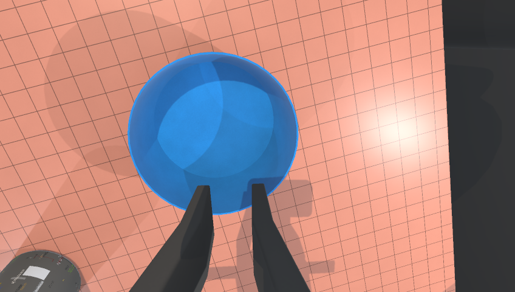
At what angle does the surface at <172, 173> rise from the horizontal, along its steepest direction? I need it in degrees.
76
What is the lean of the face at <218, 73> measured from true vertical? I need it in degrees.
90
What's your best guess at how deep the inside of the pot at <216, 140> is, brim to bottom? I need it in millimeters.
57
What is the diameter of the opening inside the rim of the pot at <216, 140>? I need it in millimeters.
132
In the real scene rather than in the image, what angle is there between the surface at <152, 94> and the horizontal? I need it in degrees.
77
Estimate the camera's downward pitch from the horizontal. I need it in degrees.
71
